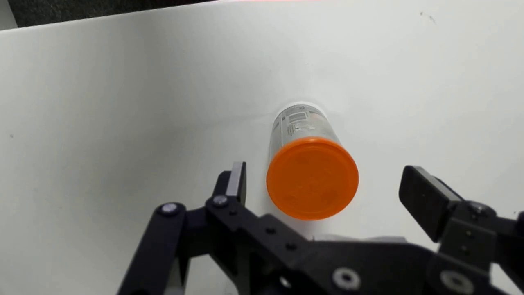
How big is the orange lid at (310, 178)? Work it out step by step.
Actual size ≈ 7.7 cm
Opposite edges: (266, 178), (358, 178)
Size in pixels = 358 - 266 = 92 px
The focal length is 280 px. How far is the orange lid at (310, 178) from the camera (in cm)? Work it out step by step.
Distance = focal length * actual size / size in pixels = 280 * 7.7 / 92 = 23.4 cm
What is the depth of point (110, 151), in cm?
39.1
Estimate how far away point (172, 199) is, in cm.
41.2
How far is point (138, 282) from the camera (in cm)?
7.7
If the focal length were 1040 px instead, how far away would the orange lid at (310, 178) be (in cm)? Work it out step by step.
Distance = focal length * actual size / size in pixels = 1040 * 7.7 / 92 = 87.0 cm
